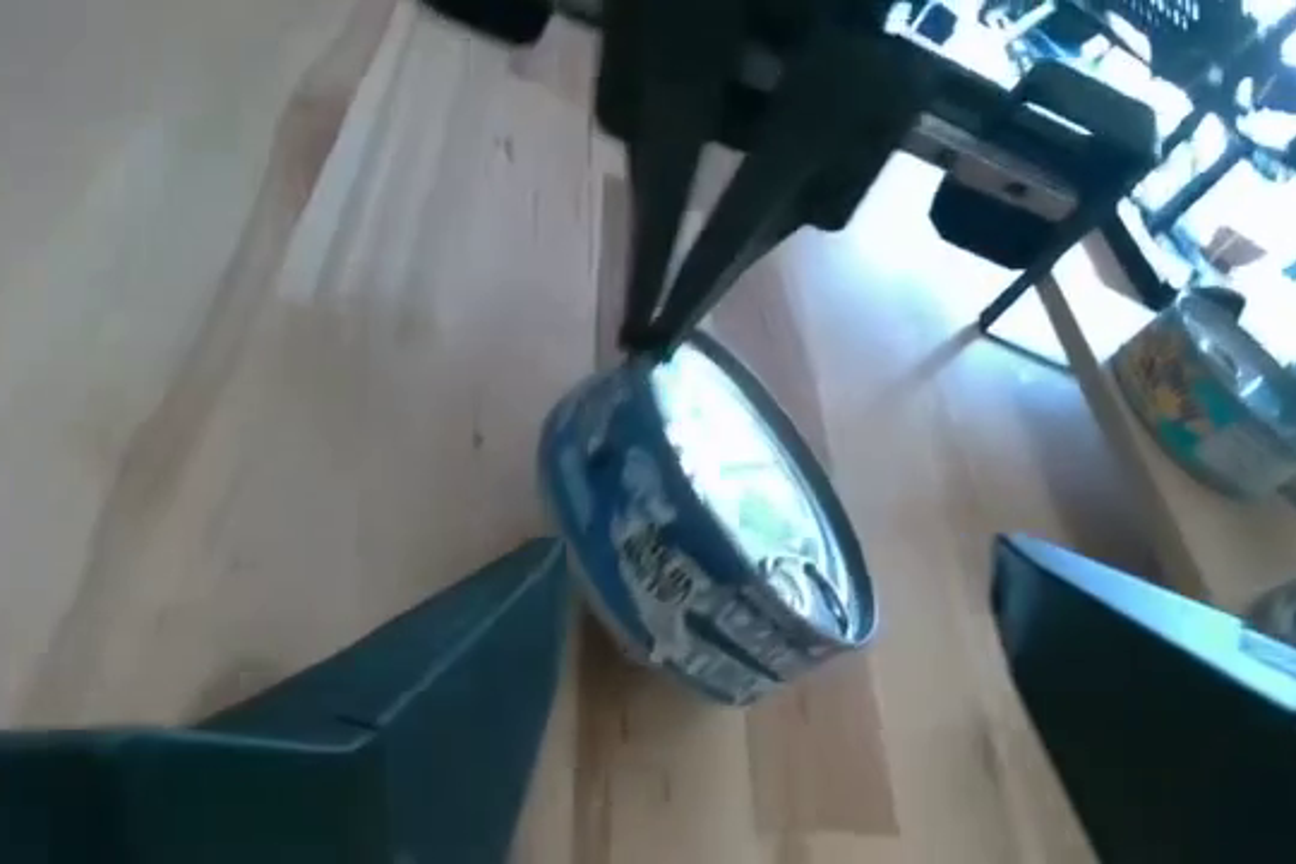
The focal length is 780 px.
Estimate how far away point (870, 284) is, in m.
0.361
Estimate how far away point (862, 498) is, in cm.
26.7
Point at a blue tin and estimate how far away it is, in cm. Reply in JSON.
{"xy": [697, 514], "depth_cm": 14.2}
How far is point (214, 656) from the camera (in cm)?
14.4
